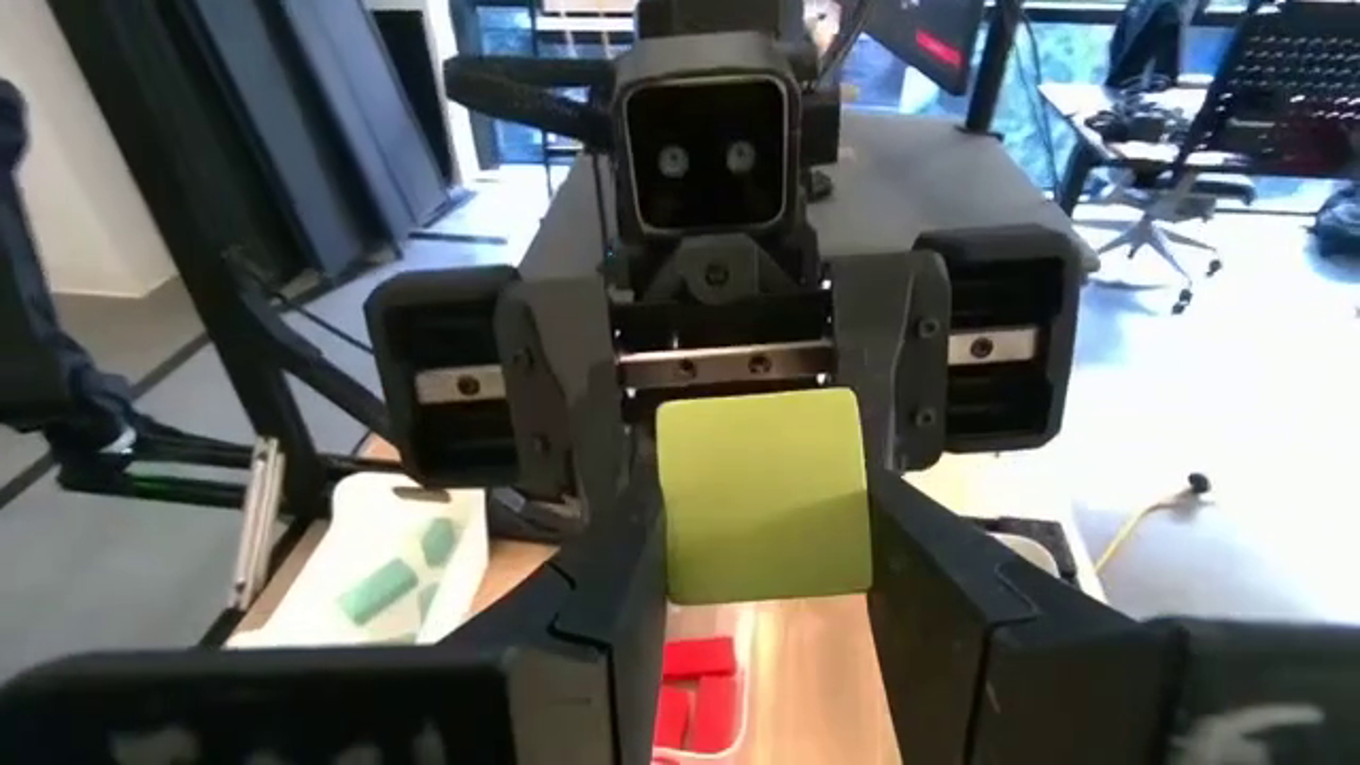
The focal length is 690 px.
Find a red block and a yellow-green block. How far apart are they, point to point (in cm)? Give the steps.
Red block: pixel (695, 657), depth ≈ 55.6 cm
Yellow-green block: pixel (757, 453), depth ≈ 10.2 cm
Offset in the image plane ≈ 21.0 cm
Depth offset = 55.6 - 10.2 = 45.4 cm
Total distance = sqrt(offset in the image plane^2 + depth offset^2) = sqrt(21.0^2 + 45.4^2) = 50.0 cm
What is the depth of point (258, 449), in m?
0.63
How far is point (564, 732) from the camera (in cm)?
5.4
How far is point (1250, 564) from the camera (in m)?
1.72
